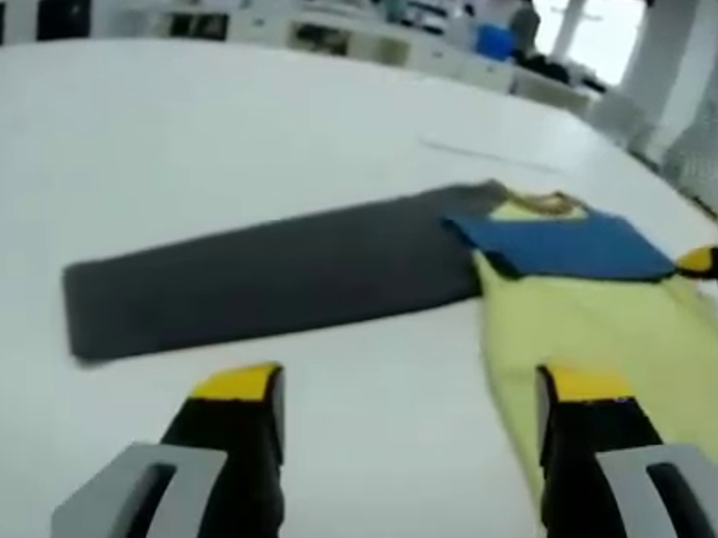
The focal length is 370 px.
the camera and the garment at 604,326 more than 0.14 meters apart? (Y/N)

Y

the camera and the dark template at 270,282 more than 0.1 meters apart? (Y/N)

Y

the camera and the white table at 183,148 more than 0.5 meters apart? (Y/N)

N

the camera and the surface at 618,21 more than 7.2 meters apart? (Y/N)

N

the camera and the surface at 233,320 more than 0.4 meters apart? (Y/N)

N

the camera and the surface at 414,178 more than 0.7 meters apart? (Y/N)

N

